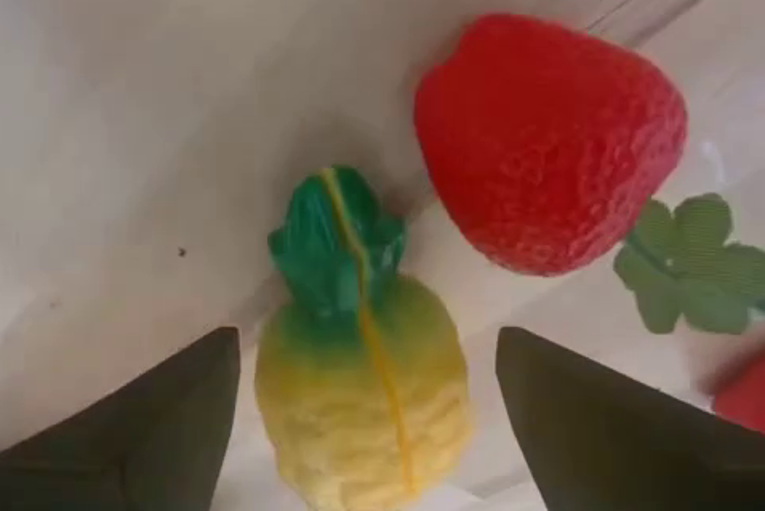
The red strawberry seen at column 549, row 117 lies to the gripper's right.
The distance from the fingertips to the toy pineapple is 0.3 in.
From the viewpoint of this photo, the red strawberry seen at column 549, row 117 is 3.0 in away.
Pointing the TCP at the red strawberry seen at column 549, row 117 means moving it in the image up.
